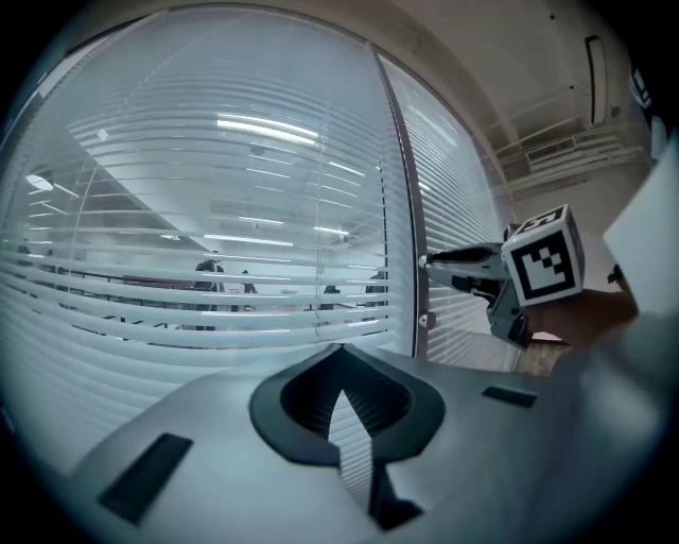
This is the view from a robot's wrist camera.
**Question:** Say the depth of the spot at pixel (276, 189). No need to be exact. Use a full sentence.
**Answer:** Along the camera's viewing axis, the spot at pixel (276, 189) is 0.16 m out.

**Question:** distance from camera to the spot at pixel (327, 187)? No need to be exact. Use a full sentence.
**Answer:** From where the picture was taken, the spot at pixel (327, 187) is about 0.20 m away.

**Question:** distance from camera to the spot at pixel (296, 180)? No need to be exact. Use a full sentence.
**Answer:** The spot at pixel (296, 180) appears at a camera distance of 0.18 m.

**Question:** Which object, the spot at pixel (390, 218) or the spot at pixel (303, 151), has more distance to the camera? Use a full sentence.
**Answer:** Comparing how far the spot at pixel (390, 218) and the spot at pixel (303, 151) are from the camera, the farther is the spot at pixel (390, 218).

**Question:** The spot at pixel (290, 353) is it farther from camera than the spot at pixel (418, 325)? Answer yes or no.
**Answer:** No.

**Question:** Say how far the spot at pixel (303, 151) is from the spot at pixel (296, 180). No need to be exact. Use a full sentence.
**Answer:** Measured in 3D, the distance from the spot at pixel (303, 151) to the spot at pixel (296, 180) is 0.05 m.

